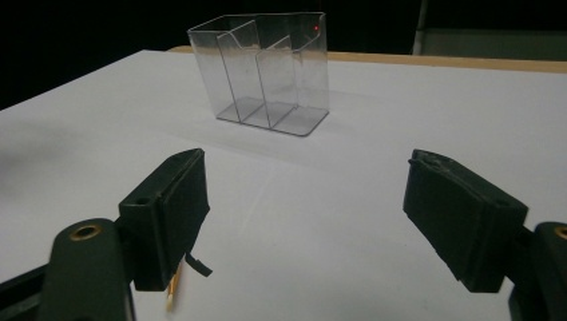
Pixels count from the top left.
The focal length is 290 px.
The distance from the camera to point x=223, y=203 is 23.2 centimetres.
Point x=157, y=171 lies at roughly 8.2 centimetres from the camera.
The vector from point x=229, y=51 to point x=479, y=133 has a length of 23.8 centimetres.
Looking at point x=15, y=202 and point x=43, y=100, what sits nearer the lens is point x=15, y=202.
Seen from the camera, point x=479, y=133 lies at a depth of 25.5 centimetres.
